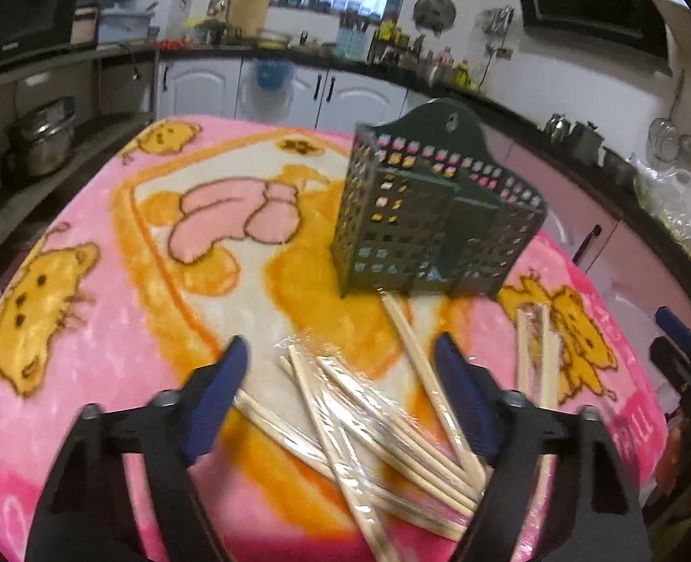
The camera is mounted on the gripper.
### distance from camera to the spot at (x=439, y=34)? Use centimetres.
136.5 cm

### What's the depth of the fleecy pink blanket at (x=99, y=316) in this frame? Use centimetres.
15.6 cm

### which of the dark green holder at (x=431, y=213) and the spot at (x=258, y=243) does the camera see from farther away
The spot at (x=258, y=243)

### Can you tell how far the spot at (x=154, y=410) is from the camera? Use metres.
0.065 m

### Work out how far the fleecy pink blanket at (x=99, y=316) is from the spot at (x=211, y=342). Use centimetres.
9.4 cm

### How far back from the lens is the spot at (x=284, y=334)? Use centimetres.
19.5 cm

